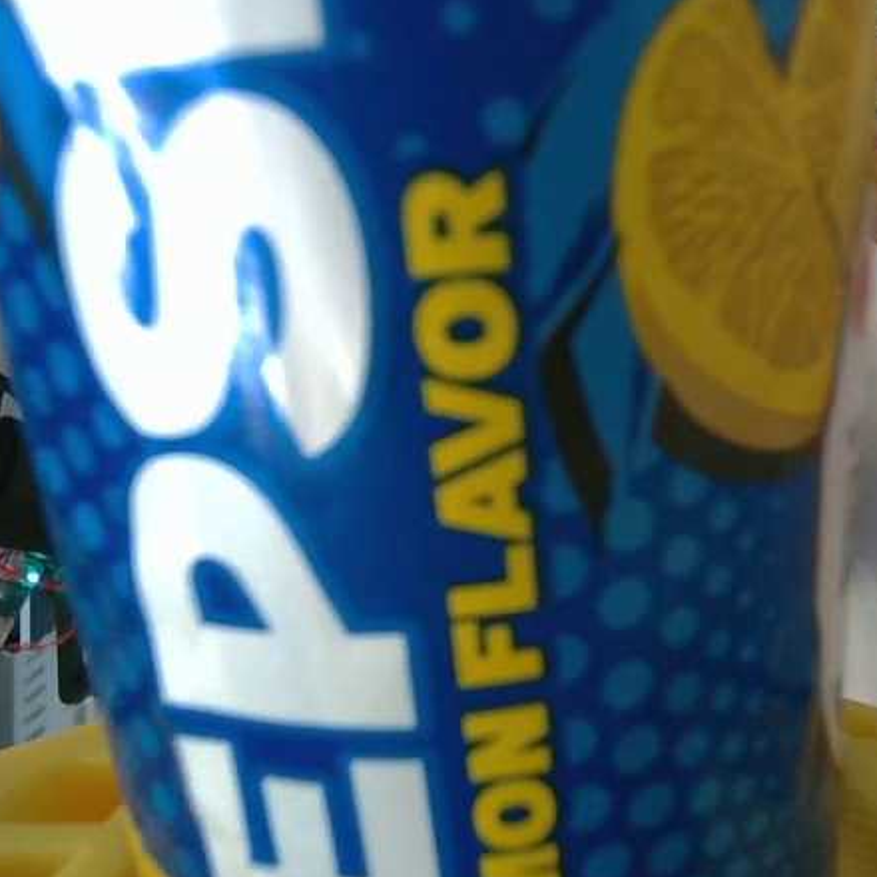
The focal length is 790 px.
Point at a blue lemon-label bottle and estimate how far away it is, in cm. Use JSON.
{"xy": [419, 284], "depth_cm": 4.2}
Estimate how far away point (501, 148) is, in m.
0.042
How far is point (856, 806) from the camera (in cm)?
6.7
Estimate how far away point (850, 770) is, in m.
0.069
